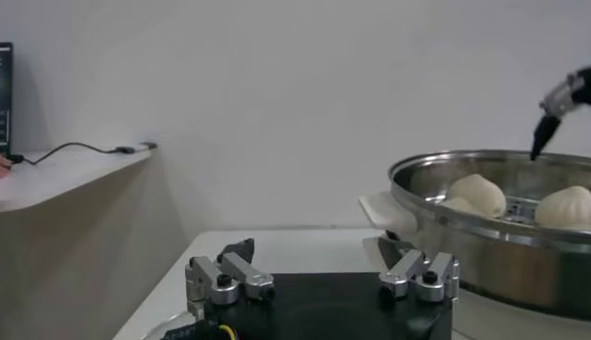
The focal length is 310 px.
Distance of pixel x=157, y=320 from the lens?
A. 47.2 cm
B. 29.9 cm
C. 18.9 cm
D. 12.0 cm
A
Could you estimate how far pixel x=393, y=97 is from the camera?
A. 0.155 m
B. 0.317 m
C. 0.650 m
C
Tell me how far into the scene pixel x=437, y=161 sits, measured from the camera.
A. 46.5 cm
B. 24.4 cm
A
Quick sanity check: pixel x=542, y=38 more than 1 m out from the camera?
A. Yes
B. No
B
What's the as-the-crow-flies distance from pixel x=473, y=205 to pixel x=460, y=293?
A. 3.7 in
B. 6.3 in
B
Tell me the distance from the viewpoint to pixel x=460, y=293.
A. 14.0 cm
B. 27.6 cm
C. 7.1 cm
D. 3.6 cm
B
